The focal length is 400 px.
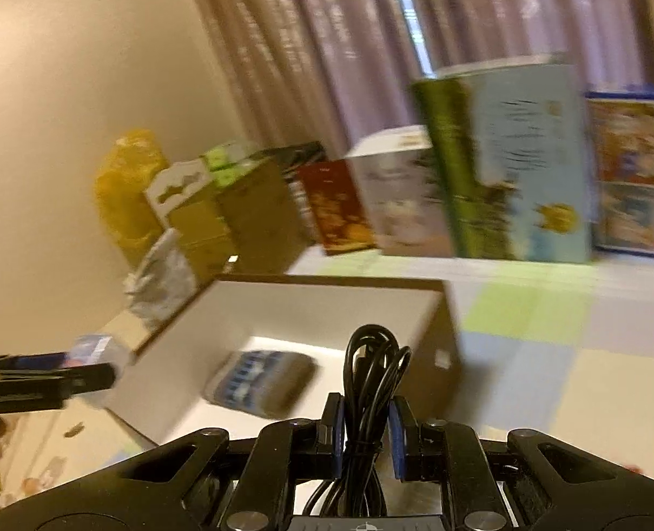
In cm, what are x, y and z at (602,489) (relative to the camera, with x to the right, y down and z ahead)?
(4.8, 3.9, 5.1)

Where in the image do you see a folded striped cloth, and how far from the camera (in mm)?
[259,385], 459 mm

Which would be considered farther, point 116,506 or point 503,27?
point 503,27

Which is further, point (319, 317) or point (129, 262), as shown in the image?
point (129, 262)

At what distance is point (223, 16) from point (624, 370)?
1.97 meters

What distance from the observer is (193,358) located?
518mm

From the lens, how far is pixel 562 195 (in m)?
0.43

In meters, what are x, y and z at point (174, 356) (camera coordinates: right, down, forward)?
(-0.201, 0.115, 0.496)

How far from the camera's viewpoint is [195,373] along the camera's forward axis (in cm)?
51.9

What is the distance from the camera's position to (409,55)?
1256mm

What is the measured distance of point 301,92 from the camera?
1.57 m

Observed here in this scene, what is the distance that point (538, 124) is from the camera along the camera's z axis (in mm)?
402

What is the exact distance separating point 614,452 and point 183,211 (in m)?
1.25

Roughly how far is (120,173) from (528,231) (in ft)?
4.58

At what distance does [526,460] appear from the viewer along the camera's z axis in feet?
0.22

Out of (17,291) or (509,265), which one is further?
(17,291)

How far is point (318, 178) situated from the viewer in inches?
25.47

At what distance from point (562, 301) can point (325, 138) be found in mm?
1315

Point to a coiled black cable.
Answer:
(370,366)
